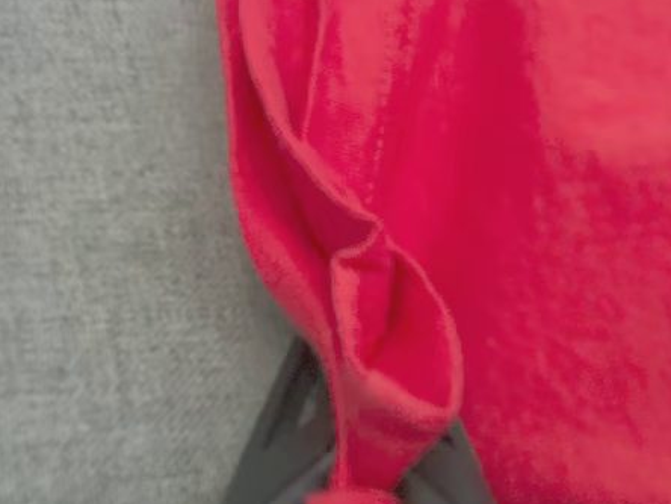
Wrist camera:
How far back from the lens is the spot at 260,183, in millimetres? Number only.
92
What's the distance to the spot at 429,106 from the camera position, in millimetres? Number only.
108
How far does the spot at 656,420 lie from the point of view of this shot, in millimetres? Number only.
87
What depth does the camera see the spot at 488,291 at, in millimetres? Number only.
94
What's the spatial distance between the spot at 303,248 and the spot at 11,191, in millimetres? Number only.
37
